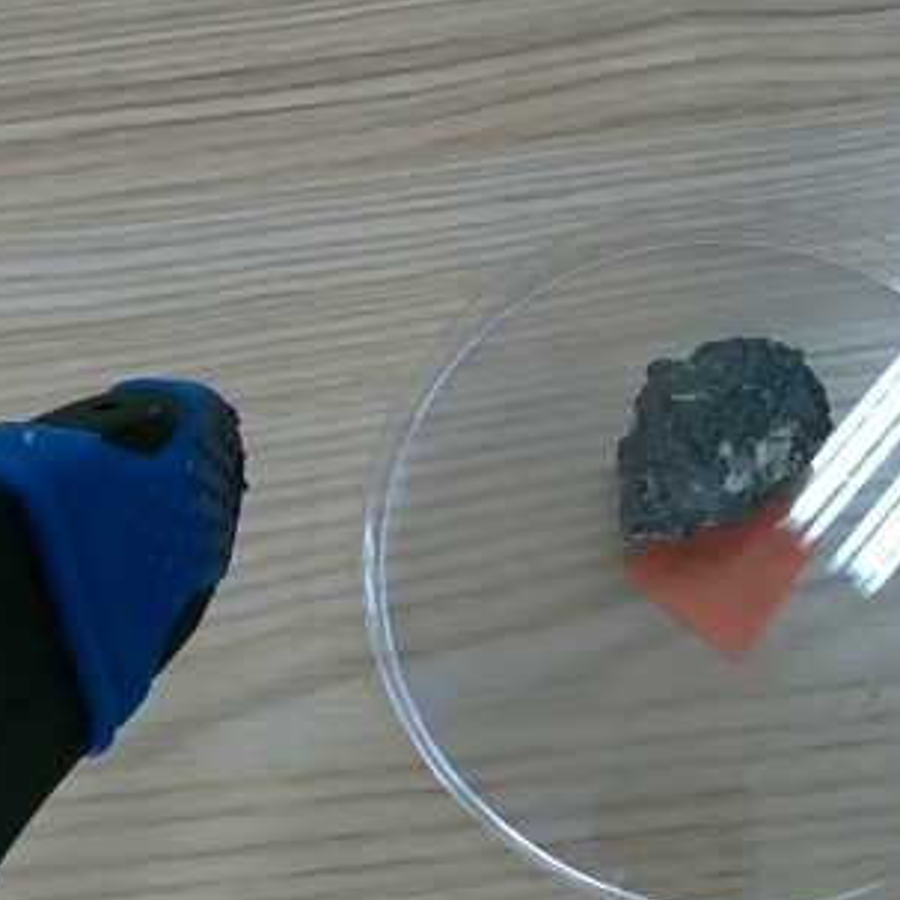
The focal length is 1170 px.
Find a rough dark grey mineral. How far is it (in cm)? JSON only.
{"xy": [729, 420], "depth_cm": 15.3}
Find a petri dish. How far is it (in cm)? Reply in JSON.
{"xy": [809, 776], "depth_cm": 14.8}
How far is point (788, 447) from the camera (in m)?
0.15
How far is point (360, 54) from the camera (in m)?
0.19
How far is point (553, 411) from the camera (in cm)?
16.7
